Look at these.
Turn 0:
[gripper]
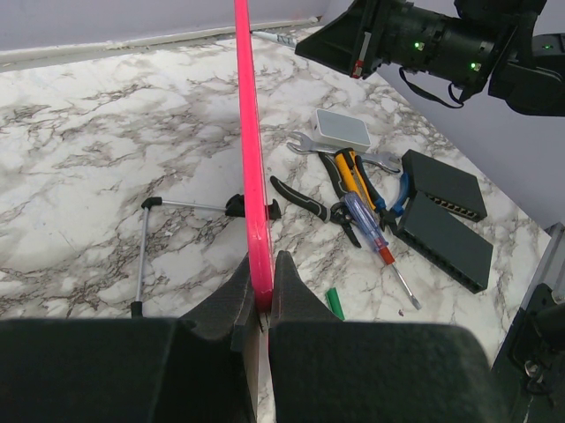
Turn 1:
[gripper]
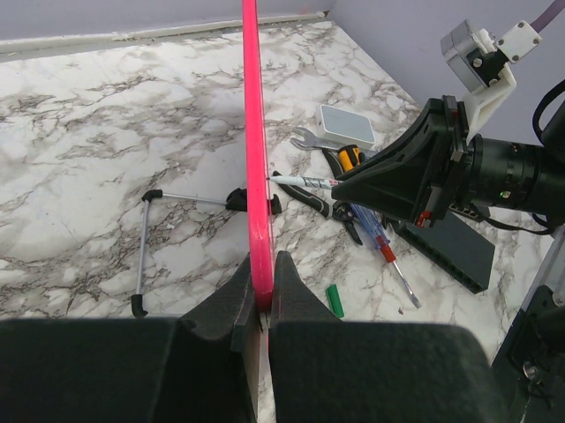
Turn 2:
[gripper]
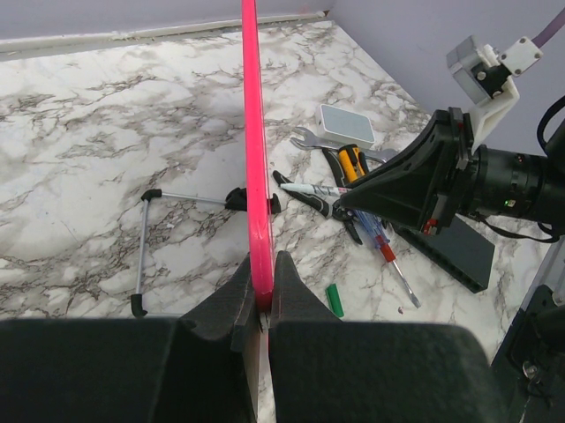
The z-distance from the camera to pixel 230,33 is 657 millimeters.
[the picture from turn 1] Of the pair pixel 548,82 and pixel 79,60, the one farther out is pixel 548,82.
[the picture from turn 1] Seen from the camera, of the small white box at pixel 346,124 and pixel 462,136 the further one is the small white box at pixel 346,124.
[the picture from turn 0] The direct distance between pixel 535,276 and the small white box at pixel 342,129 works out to 441 millimeters.
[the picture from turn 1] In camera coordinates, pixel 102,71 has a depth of 490 millimeters.
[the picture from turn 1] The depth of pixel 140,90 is 497 millimeters.
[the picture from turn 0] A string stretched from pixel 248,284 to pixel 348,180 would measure 464 millimeters.
